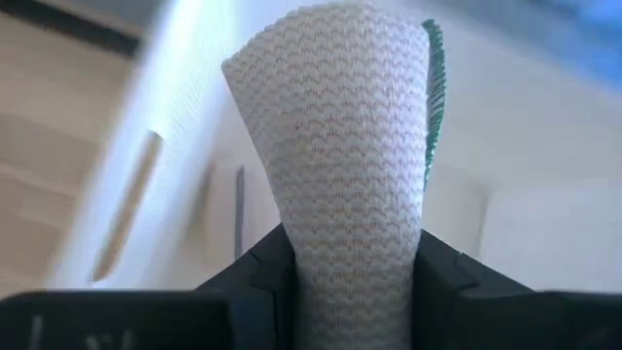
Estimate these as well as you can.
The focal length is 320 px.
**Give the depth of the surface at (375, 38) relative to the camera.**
7.1 cm

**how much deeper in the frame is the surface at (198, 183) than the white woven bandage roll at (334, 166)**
25.1 cm

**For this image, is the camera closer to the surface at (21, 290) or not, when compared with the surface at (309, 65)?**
No

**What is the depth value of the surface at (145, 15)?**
33.8 cm

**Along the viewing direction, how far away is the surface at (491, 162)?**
32.0 cm

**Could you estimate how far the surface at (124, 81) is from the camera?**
33.6 cm

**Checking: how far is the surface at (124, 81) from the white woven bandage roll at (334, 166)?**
34.9 cm

